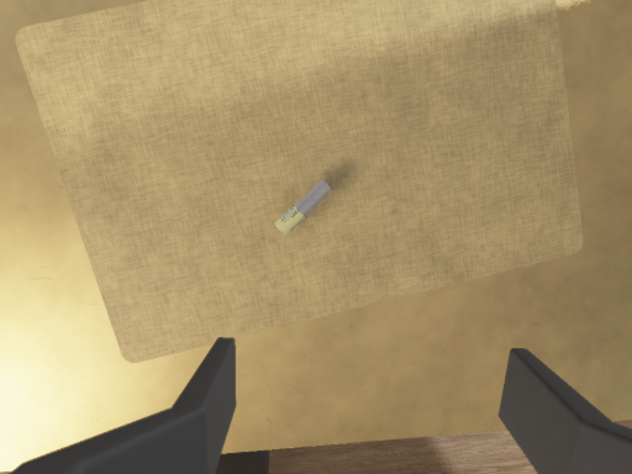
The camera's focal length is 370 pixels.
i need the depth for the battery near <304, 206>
Approx. 36.2 cm.
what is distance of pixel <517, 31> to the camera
Approx. 37.0 cm.
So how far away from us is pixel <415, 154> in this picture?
Approx. 38.0 cm.
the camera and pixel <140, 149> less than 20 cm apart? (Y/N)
N.
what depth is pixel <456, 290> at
Approx. 40.6 cm.
